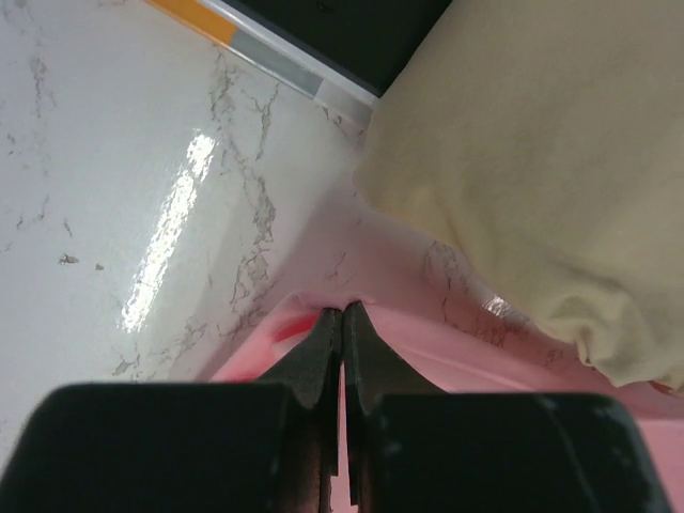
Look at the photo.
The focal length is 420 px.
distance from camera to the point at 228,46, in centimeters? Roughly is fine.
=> 18
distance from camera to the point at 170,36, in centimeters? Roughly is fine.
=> 19
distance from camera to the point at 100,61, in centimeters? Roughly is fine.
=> 19
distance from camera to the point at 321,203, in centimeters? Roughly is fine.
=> 22
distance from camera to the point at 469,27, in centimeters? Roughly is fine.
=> 15
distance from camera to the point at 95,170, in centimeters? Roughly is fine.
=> 20
